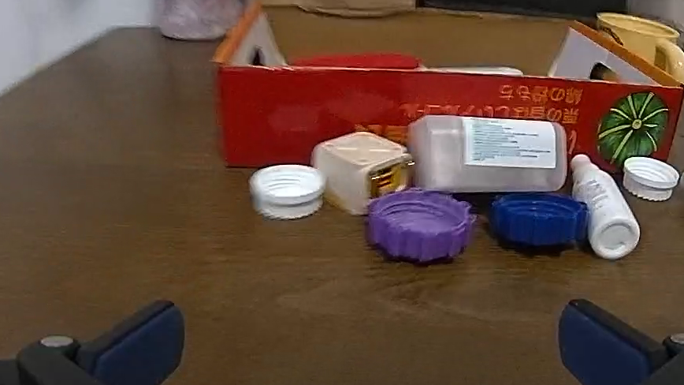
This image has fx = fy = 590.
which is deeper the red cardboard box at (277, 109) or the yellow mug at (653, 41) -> the yellow mug
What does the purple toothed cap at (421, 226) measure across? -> Probably around 52 millimeters.
